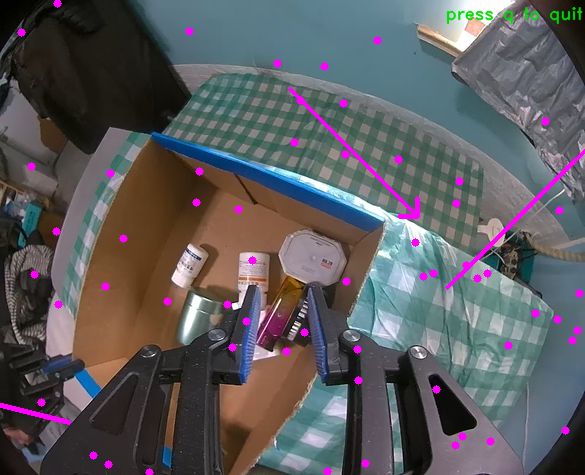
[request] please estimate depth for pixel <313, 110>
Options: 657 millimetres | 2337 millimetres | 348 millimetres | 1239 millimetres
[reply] 657 millimetres
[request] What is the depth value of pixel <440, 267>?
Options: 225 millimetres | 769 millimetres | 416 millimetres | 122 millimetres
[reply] 225 millimetres
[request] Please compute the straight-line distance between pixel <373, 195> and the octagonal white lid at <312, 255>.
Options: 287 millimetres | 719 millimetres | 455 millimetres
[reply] 455 millimetres
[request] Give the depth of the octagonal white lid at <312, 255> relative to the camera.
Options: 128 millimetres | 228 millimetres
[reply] 228 millimetres
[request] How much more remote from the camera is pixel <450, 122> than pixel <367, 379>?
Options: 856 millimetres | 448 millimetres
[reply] 448 millimetres
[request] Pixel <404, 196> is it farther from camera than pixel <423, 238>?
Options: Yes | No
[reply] Yes
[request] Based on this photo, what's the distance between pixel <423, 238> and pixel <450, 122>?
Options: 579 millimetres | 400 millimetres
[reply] 579 millimetres
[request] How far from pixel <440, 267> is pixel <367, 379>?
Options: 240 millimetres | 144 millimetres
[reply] 240 millimetres
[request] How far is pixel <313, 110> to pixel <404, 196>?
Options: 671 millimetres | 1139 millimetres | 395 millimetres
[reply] 395 millimetres
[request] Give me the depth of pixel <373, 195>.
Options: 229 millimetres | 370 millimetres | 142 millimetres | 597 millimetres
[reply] 597 millimetres
